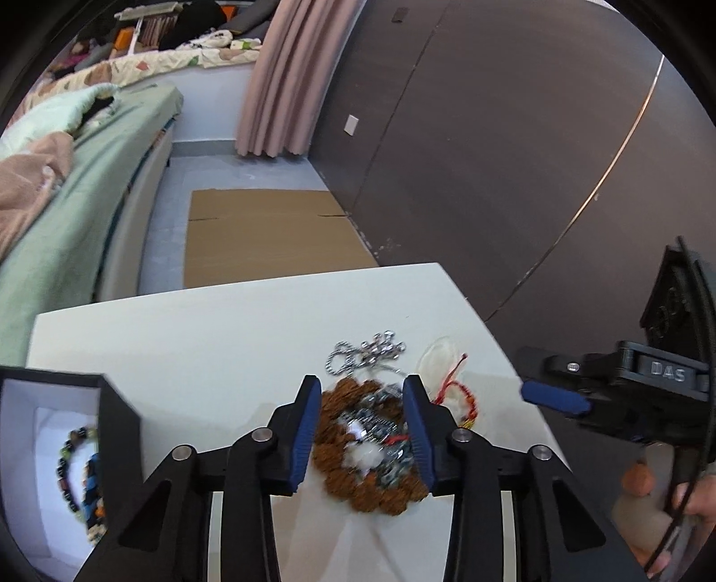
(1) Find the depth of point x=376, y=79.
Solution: ~86.0 centimetres
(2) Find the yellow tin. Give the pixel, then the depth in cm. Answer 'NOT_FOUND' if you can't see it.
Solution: NOT_FOUND
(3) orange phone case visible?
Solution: no
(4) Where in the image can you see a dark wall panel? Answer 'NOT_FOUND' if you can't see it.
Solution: x=492, y=157
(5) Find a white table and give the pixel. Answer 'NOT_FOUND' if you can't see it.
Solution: x=202, y=340
